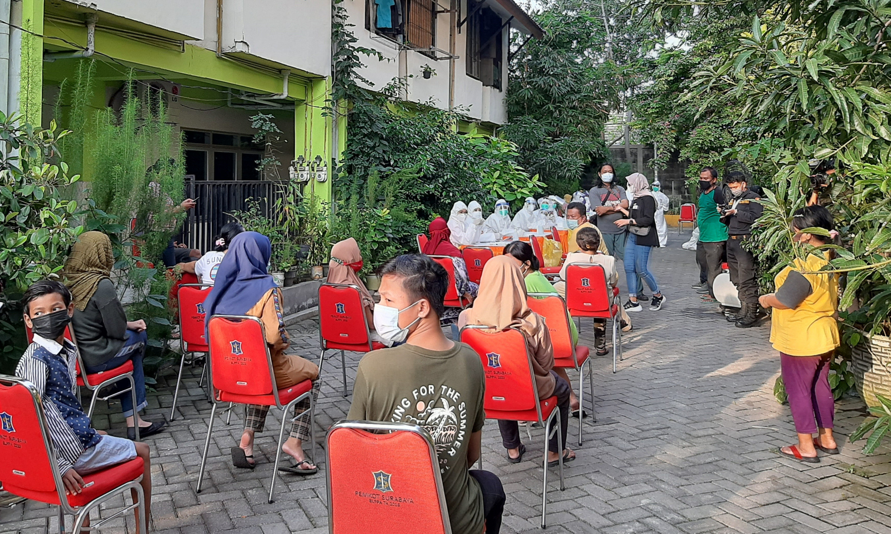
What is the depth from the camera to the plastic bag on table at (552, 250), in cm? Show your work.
Edge pixels: (552, 239), (552, 266)
Actual span across the view: about 38.4 cm
Span in the image = 266 - 239 = 27 px
Focal length: about 740 px
Depth = focal length * actual span / span in the image = 740 * 38.4 / 27 = 1052.4 cm
